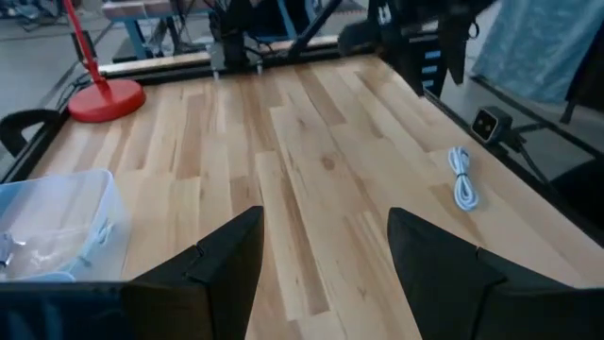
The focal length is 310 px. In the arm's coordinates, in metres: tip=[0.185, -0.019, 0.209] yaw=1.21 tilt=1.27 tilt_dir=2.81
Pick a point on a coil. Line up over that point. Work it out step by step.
Coil: pixel (461, 179)
Spot straight below the gripper: below the image
Gap right in the image: about 0.190 m
Gap up in the image: about 0.260 m
Image right, in the arm's axes = (cos(yaw), sin(yaw)) = (cos(1.21), sin(1.21)) = (0.353, 0.936)
Image up, in the arm's axes = (-sin(yaw), cos(yaw)) = (-0.936, 0.353)
Move = gap right * image right + gap up * image up = 0.190 * (0.353, 0.936) + 0.260 * (-0.936, 0.353) = (-0.176, 0.270) m
Goal = tip + move = (0.185, -0.019) + (-0.176, 0.270) = (0.009, 0.251) m
Distance to move = sqrt((-0.176)^2 + 0.270^2) = 0.322 m
Already lined up (within 0.02 m)? 0.322 >= 0.02, so no
